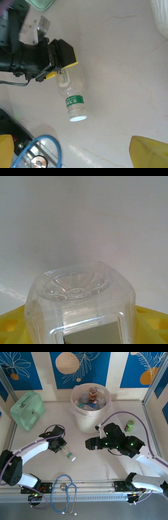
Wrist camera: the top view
[INFO] lateral and vertical gripper move to the stethoscope at 39,163: 8.5 cm to the left, 28.2 cm down
[INFO] the stethoscope at 39,163 depth along approach from the fingertips: 19.1 cm
